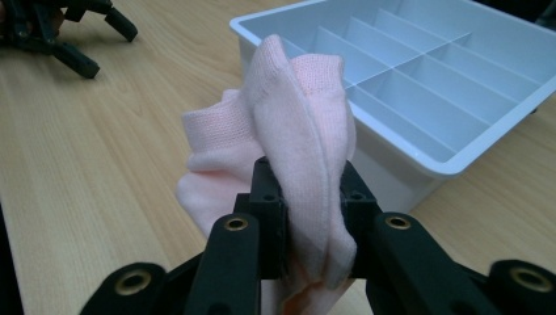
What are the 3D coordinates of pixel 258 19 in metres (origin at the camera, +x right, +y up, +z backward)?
(-0.018, 0.141, -0.288)

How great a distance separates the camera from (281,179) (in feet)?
0.270

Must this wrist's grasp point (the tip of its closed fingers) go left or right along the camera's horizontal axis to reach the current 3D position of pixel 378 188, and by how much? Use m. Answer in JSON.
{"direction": "right", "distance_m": 0.068}

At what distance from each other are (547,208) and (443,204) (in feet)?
0.317

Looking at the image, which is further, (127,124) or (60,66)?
(60,66)

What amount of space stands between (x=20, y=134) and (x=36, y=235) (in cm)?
12.0

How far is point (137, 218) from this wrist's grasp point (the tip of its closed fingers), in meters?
0.163

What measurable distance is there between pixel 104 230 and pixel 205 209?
0.434 feet

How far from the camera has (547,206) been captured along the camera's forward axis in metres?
0.255

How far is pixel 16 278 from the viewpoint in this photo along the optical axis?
0.190 m

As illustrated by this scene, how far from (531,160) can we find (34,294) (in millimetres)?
441

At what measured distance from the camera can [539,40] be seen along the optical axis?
323mm

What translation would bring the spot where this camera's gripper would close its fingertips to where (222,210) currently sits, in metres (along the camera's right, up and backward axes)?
(-0.032, -0.014, -0.010)

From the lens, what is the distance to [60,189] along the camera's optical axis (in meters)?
0.230

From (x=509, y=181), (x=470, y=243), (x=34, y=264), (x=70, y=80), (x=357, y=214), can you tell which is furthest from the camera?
(x=70, y=80)

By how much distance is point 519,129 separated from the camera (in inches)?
12.84

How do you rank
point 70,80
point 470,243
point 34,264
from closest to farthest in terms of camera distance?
point 34,264 → point 470,243 → point 70,80

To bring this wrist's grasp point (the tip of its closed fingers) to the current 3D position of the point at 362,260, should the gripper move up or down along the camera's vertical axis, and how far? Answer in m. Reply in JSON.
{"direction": "down", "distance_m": 0.020}

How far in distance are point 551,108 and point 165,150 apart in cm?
46.5

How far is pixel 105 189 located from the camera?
9.19 inches

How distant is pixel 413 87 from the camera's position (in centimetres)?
28.2

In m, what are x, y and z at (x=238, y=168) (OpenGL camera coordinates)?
(-0.015, -0.004, -0.109)

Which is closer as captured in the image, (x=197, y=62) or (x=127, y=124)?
(x=127, y=124)

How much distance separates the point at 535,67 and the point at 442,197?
0.224 meters

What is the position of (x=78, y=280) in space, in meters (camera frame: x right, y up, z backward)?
(-0.132, -0.081, -0.187)

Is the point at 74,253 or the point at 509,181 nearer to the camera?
the point at 74,253

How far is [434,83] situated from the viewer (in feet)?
1.055
